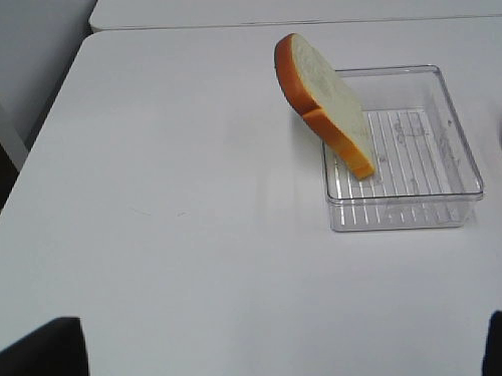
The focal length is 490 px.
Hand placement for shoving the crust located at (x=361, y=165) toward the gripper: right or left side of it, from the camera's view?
right
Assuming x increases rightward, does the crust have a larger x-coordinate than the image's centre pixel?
yes
